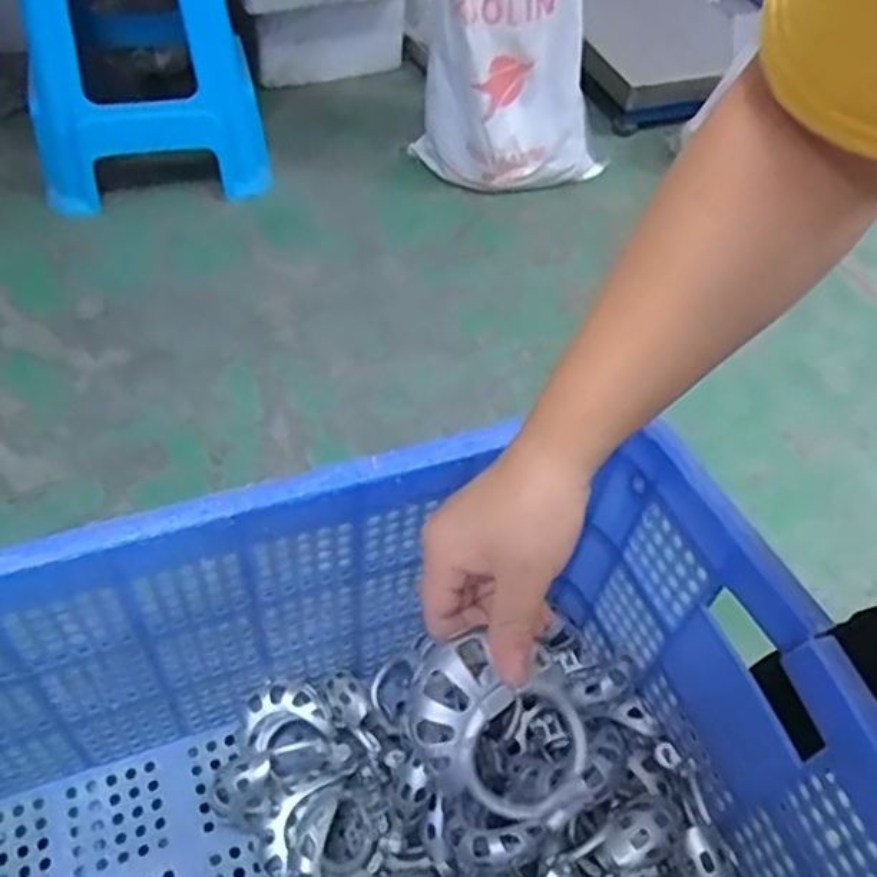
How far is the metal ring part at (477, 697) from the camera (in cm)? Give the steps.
Edge pixels: (483, 637), (485, 808)
Actual size ≈ 8.0 cm
Apparent size = √((485 − 483)² + (808 − 637)²) = 171 px
Focal length ≈ 820 px
Depth = focal length × actual size / apparent size = 820 × 8.0 / 171 = 38.4 cm
